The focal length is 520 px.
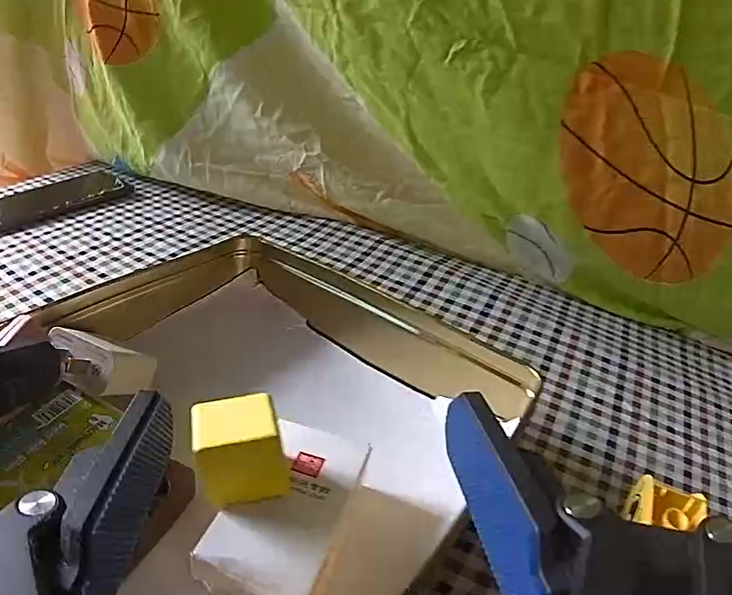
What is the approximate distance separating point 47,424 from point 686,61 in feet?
1.387

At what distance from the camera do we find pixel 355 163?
1.429 ft

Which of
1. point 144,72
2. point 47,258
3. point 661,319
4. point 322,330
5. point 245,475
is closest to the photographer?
point 245,475

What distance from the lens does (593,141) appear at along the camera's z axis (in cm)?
33.1

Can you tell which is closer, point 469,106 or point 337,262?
point 469,106

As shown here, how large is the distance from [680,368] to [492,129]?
0.765 feet

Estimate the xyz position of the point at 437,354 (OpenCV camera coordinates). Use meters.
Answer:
(0.037, 0.029, 0.265)

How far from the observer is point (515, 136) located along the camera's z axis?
1.163 feet

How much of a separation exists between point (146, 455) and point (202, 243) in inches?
13.25

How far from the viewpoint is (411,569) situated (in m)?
0.182

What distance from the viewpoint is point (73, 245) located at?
0.370m

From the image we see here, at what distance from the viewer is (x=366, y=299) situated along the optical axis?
0.283m

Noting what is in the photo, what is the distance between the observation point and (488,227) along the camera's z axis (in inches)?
16.33

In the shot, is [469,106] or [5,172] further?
[5,172]

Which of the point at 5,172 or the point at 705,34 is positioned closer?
the point at 705,34

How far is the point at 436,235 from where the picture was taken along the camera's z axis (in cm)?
44.5

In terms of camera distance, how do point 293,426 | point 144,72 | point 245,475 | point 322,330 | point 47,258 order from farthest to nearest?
point 144,72, point 47,258, point 322,330, point 293,426, point 245,475

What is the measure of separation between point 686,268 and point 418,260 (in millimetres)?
222

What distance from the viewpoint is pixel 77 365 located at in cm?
19.3

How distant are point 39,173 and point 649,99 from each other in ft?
2.271

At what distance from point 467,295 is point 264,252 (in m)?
0.166

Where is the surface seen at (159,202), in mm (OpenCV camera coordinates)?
(-201, -92, 473)

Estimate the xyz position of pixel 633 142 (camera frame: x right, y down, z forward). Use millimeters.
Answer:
(193, -105, 320)
